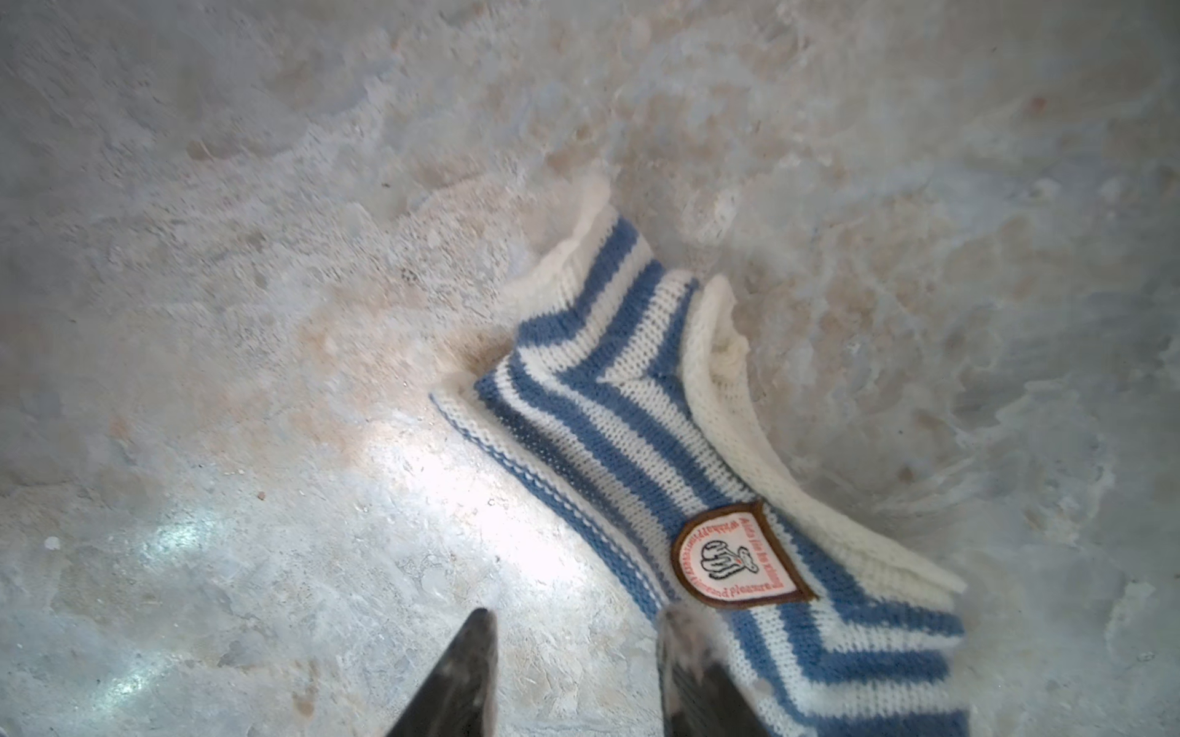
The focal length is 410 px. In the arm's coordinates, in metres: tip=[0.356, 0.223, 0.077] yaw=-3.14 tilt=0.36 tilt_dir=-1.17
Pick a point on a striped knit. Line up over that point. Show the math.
Striped knit: at (584, 410)
Where the gripper would land: (587, 518)
Gap right in the image ≈ 0.000 m
Gap up in the image ≈ 0.042 m
Image right, in the arm's axes = (cos(yaw), sin(yaw)) = (cos(-3.14), sin(-3.14)) = (-1.000, -0.002)
Image up, in the arm's axes = (-sin(yaw), cos(yaw)) = (0.002, -1.000)
Move = gap right * image right + gap up * image up = 0.000 * (-1.000, -0.002) + 0.042 * (0.002, -1.000) = (0.000, -0.042) m
New position = tip + move = (0.356, 0.223) + (0.000, -0.042) = (0.356, 0.181) m
Length of the move = sqrt(0.000^2 + (-0.042)^2) = 0.042 m
Already lined up (within 0.02 m)? 0.042 >= 0.02, so no
